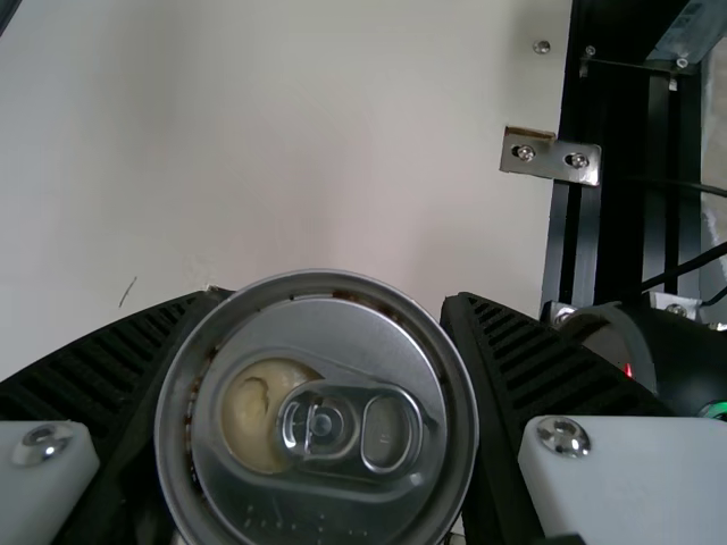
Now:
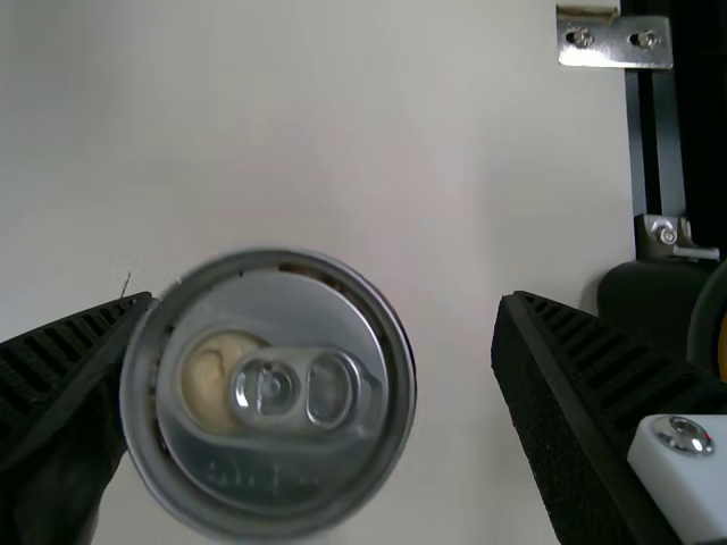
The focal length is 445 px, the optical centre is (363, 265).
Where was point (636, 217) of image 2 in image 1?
[546, 303]
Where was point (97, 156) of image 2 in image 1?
[138, 191]
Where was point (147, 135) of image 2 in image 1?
[176, 182]
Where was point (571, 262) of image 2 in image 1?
hidden
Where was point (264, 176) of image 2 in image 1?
[251, 224]
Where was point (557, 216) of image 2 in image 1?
[475, 290]
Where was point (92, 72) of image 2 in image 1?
[151, 133]
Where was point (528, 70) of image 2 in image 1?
[474, 172]
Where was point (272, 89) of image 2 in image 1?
[272, 161]
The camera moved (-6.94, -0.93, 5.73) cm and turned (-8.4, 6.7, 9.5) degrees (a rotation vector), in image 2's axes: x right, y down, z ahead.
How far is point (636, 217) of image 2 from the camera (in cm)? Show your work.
Same point in image 1: (546, 303)
Lens distortion: small
Corrected for the turn = (546, 303) rotated by (8.4, -6.7, -9.5) degrees = (487, 212)
Parallax in x = 487 - 636 = -149 px
Pixels from centre = 487 - 363 = 124 px
Depth = (focal length × move right - pixels from centre × move ahead) / parallax = (445 × (-6.94) - 124 × 5.73) / (-149) = (-3088.3 - 710.52) / (-149) = -3798.82 / (-149) = 25.5 cm
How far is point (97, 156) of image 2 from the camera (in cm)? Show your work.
Same point in image 1: (138, 191)
Lens distortion: small
Corrected for the turn = (138, 191) rotated by (8.4, -6.7, -9.5) degrees = (44, 161)
Parallax in x = 44 - 97 = -53 px
Pixels from centre = 44 - 363 = -319 px
Depth = (focal length × move right - pixels from centre × move ahead) / parallax = (445 × (-6.94) - (-319) × 5.73) / (-53) = (-3088.3 - (-1827.87)) / (-53) = -1260.43 / (-53) = 23.8 cm
